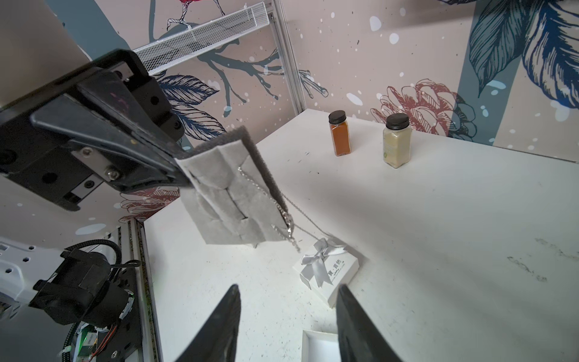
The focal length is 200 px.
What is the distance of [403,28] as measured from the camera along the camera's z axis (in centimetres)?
47.5

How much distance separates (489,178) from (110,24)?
891mm

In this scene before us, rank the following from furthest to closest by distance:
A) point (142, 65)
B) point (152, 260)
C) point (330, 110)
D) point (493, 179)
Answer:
point (330, 110) → point (152, 260) → point (493, 179) → point (142, 65)

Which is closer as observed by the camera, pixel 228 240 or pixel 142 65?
pixel 228 240

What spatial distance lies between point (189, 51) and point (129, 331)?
62.5cm

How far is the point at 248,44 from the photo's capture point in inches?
27.55

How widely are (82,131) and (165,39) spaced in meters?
0.57

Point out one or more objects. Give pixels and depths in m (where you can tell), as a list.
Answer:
- silver bow [322,271]: 0.311 m
- silver necklace [285,216]

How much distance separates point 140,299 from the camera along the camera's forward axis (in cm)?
42.4

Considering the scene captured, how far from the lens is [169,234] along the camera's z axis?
0.55 m

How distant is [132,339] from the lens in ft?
1.18

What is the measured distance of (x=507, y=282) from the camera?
26.7 cm

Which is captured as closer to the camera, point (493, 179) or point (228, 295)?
point (228, 295)

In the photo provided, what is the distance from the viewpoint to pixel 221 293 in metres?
0.38

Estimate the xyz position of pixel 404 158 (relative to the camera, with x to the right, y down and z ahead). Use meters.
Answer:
(0.261, -0.043, 0.455)

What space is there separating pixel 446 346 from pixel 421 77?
0.51 meters

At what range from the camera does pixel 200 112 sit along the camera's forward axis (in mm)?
683

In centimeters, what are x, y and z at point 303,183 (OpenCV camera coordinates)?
(4.1, 1.1, 53.0)
